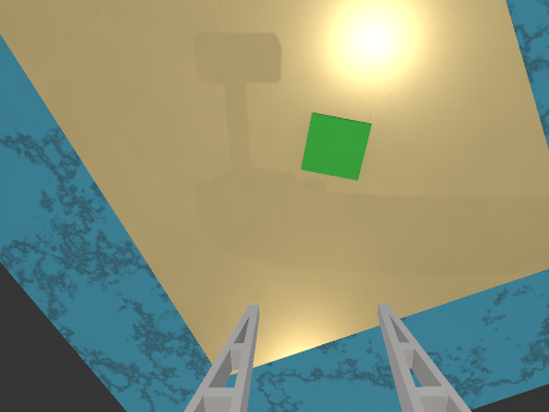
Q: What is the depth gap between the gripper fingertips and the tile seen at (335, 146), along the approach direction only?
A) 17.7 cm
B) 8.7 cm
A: A)
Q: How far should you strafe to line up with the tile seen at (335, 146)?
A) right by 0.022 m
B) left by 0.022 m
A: A)
